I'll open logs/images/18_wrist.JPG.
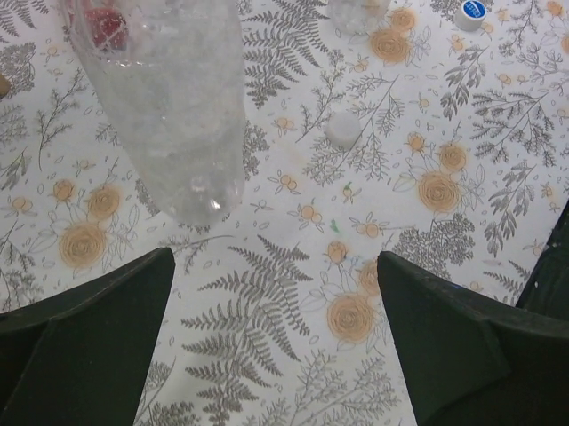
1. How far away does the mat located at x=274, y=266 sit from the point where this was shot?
11.9 inches
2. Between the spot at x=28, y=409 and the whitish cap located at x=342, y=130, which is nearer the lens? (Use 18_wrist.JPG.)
the spot at x=28, y=409
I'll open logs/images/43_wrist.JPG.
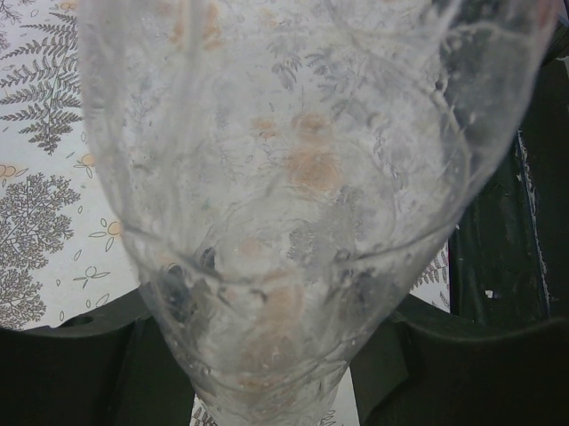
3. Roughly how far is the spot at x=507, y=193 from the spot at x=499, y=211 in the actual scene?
0.8 inches
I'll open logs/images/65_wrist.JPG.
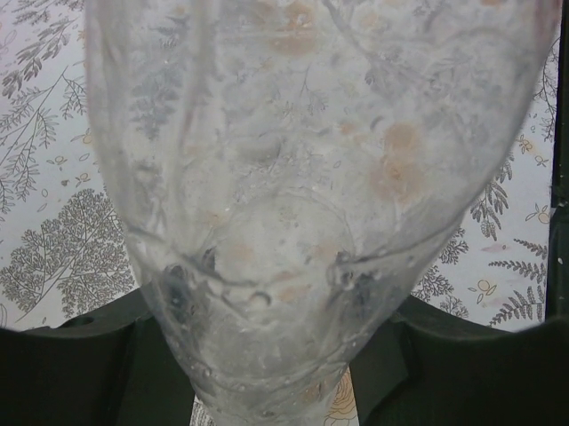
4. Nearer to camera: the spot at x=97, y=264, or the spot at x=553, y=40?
the spot at x=97, y=264
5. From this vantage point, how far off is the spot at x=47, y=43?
12.8 inches
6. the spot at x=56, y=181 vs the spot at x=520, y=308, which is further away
the spot at x=56, y=181
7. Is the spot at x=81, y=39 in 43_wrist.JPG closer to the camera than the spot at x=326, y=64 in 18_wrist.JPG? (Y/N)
Y
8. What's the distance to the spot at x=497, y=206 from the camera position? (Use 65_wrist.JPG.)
9.8 inches
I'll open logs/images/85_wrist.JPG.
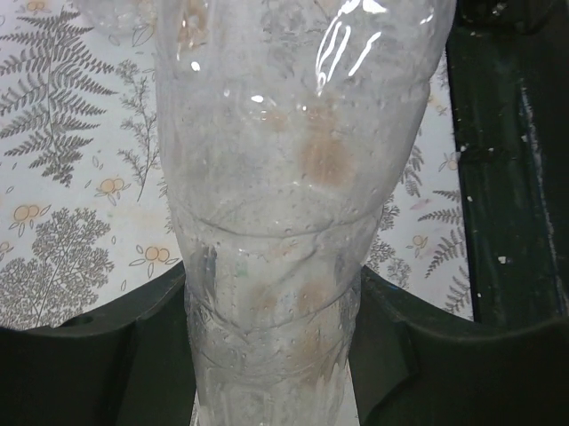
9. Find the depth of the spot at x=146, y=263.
9.4 inches
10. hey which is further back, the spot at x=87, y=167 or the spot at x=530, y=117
the spot at x=530, y=117
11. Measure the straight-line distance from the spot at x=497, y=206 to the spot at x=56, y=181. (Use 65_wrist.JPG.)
12.8 inches
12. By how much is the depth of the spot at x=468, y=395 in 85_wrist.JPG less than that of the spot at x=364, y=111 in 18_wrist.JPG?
11.8 inches
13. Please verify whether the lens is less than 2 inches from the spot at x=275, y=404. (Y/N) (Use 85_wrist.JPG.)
N
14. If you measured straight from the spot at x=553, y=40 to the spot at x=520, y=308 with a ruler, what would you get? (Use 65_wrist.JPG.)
10.7 inches
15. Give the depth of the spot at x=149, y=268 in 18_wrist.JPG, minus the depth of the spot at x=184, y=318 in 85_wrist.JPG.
1.0 inches
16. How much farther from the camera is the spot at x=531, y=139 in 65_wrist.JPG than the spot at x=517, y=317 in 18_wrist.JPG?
7.8 inches
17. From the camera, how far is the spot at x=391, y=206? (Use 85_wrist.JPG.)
10.5 inches
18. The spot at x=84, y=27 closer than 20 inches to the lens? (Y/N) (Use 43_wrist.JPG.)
Y
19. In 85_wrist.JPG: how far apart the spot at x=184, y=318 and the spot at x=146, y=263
6.0 inches
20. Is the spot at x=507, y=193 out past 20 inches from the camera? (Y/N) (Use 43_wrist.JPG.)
N
